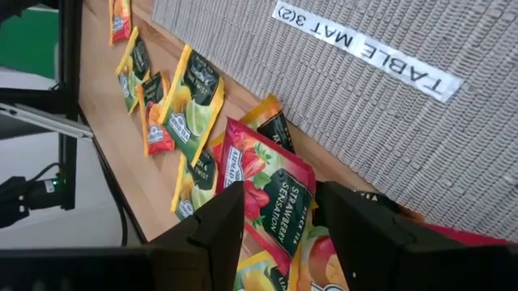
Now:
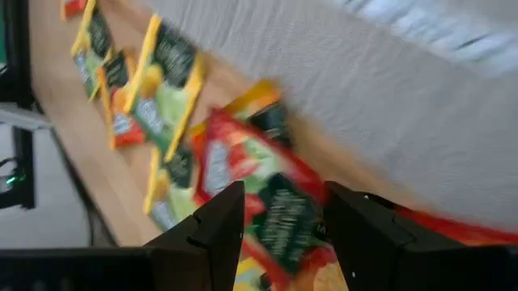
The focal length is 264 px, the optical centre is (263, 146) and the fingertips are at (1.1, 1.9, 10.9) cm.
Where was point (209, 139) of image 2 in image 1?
[226, 145]
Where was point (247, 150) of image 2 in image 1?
[257, 153]
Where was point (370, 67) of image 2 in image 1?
[353, 90]
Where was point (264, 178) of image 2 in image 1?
[270, 175]
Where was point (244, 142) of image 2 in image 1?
[255, 146]
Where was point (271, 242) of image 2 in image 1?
[276, 230]
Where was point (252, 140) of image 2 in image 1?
[261, 144]
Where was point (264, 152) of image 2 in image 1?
[270, 153]
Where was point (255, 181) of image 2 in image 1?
[262, 177]
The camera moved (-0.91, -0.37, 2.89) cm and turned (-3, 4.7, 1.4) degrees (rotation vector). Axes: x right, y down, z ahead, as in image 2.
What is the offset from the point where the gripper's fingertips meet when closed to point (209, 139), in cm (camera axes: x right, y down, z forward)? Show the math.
In image 1: (226, 145)
Lens distortion: small
With the camera's turn undone = (226, 145) rotated by (3, -4.7, -1.4) degrees = (203, 132)
Disparity in y = 132 − 139 = -7 px, too small to triangulate
Depth ≈ 14.5 cm
Right of the camera = (x − centre x) × depth / focal length = (209 − 263) × 14.5 / 264 = -3.0 cm
Down from the camera = (y − centre y) × depth / focal length = (139 − 146) × 14.5 / 264 = -0.4 cm
Offset = (right, down, depth) − fingertips = (-3.0, -0.4, 14.5) − (1.1, 1.9, 10.9) = (-4.1, -2.3, 3.6) cm
Is that point where the fingertips would close? no
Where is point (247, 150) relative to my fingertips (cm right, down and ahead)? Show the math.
In image 1: (257, 153)
Lens distortion: small
With the camera's turn undone = (257, 153) rotated by (3, -4.7, -1.4) degrees = (235, 140)
Disparity in x = 235 − 247 = -12 px
Pixels from centre = 235 − 263 = -28 px
Depth = (focal length × move right − pixels from centre × move ahead) / disparity = (264 × (-0.91) − (-28) × 2.89) / (-12) = (-240.24 − (-80.92)) / (-12) = -159.32 / (-12) = 13.3 cm
Right of the camera = (x − centre x) × depth / focal length = (247 − 263) × 13.3 / 264 = -0.8 cm
Down from the camera = (y − centre y) × depth / focal length = (150 − 146) × 13.3 / 264 = 0.2 cm
Offset = (right, down, depth) − fingertips = (-0.8, 0.2, 13.3) − (1.1, 1.9, 10.9) = (-1.9, -1.7, 2.4) cm
Is that point where the fingertips would close? no
